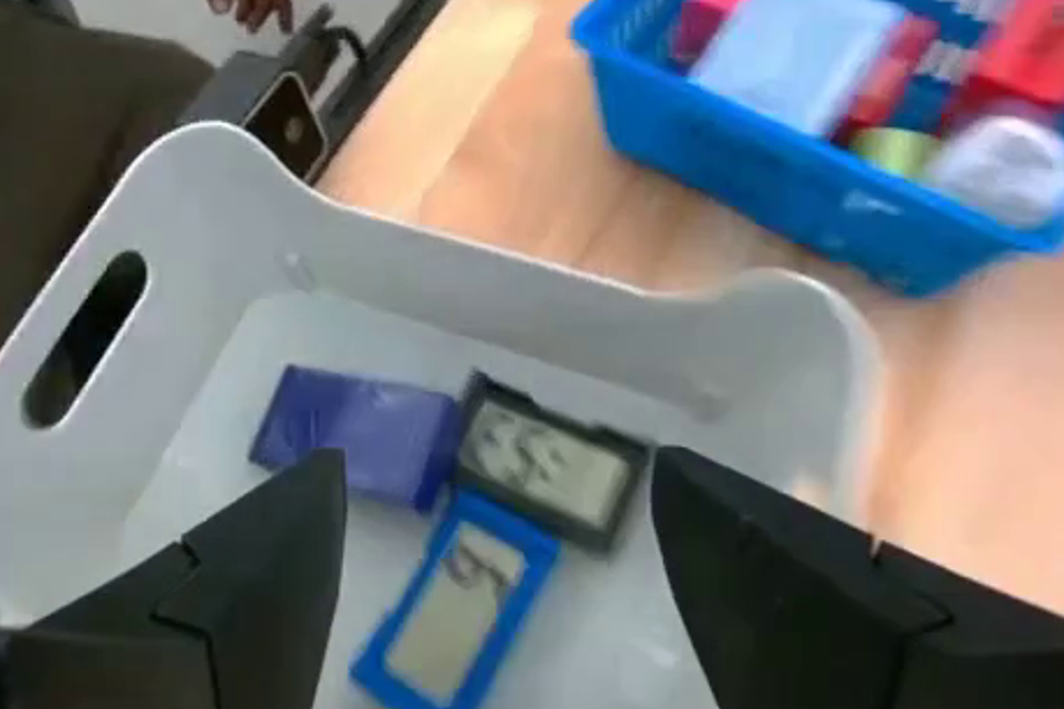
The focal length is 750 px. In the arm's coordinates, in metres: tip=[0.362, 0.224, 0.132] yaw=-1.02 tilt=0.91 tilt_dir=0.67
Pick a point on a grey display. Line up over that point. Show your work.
Grey display: pixel (550, 466)
Going straight down, the gripper lands at: (530, 627)
Offset right in the image ≈ 0.009 m
Offset up in the image ≈ 0.044 m
Image right, in the arm's axes = (cos(yaw), sin(yaw)) = (cos(-1.02), sin(-1.02)) = (0.523, -0.852)
Image up, in the arm's axes = (-sin(yaw), cos(yaw)) = (0.852, 0.523)
Move = offset right × image right + offset up × image up = 0.009 × (0.523, -0.852) + 0.044 × (0.852, 0.523) = (0.042, 0.015) m
New position = tip + move = (0.362, 0.224) + (0.042, 0.015) = (0.404, 0.239) m
Length of the move = √(0.042² + 0.015²) = 0.045 m
Lined up to begin with (within 0.02 m)? 0.045 ≥ 0.02, so no
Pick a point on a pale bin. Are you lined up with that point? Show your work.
Pale bin: pixel (147, 232)
Going straight down, the gripper lands at: (530, 627)
Offset right in the image ≈ -0.100 m
Offset up in the image ≈ 0.099 m
Image right, in the arm's axes = (cos(yaw), sin(yaw)) = (cos(-1.02), sin(-1.02)) = (0.523, -0.852)
Image up, in the arm's axes = (-sin(yaw), cos(yaw)) = (0.852, 0.523)
Move = offset right × image right + offset up × image up = -0.100 × (0.523, -0.852) + 0.099 × (0.852, 0.523) = (0.032, 0.137) m
New position = tip + move = (0.362, 0.224) + (0.032, 0.137) = (0.394, 0.361) m
Length of the move = √(0.032² + 0.137²) = 0.141 m
Lined up (within 0.02 m)? 0.141 ≥ 0.02, so no
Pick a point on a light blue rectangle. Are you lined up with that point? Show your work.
Light blue rectangle: pixel (793, 45)
Going straight down, the gripper lands at: (530, 627)
Offset right in the image ≈ 0.094 m
Offset up in the image ≈ 0.156 m
Image right, in the arm's axes = (cos(yaw), sin(yaw)) = (cos(-1.02), sin(-1.02)) = (0.523, -0.852)
Image up, in the arm's axes = (-sin(yaw), cos(yaw)) = (0.852, 0.523)
Move = offset right × image right + offset up × image up = 0.094 × (0.523, -0.852) + 0.156 × (0.852, 0.523) = (0.182, 0.002) m
New position = tip + move = (0.362, 0.224) + (0.182, 0.002) = (0.544, 0.226) m
Length of the move = √(0.182² + 0.002²) = 0.182 m
Lined up (within 0.02 m)? 0.182 ≥ 0.02, so no
